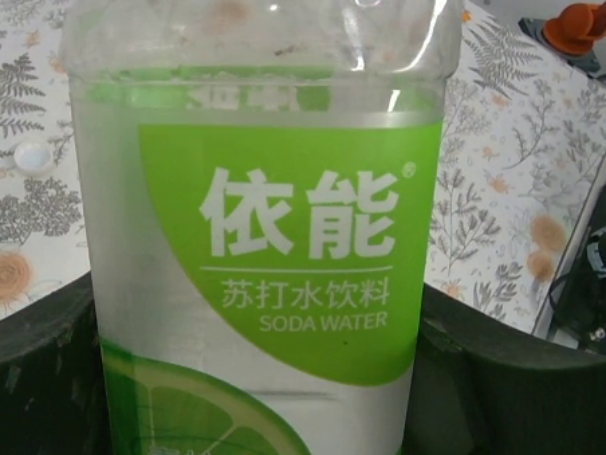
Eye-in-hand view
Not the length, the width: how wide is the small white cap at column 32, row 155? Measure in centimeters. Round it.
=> 3 centimeters wide.
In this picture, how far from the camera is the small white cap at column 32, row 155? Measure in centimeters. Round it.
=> Roughly 46 centimeters from the viewpoint.
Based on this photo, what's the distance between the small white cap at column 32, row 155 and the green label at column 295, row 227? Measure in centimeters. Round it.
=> Around 43 centimeters, point to point.
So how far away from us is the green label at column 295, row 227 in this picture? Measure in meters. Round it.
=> The green label at column 295, row 227 sits about 0.07 meters away.
